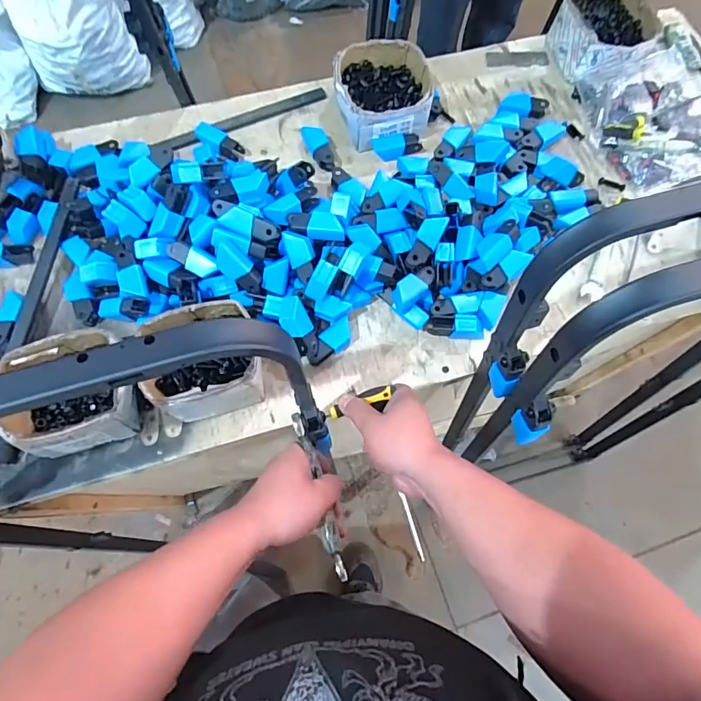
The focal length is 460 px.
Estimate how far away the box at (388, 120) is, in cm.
82.2
